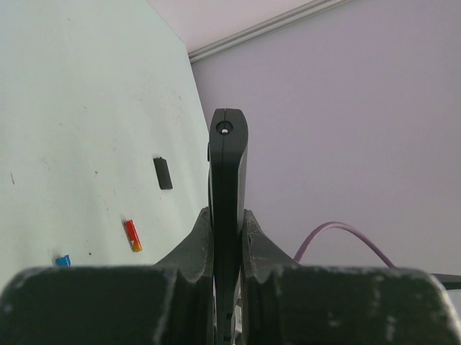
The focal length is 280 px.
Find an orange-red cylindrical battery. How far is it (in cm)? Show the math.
Position in the image: (137, 247)
Edges: (127, 220), (138, 251)
Apparent span = √((138 − 127)² + (251 − 220)²) = 33 px
Actual span ≈ 4.2 cm
Depth = focal length × actual span / apparent span = 280 × 4.2 / 33 = 35.6 cm
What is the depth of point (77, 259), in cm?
27.8
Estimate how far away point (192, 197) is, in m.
0.61
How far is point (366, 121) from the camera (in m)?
0.81
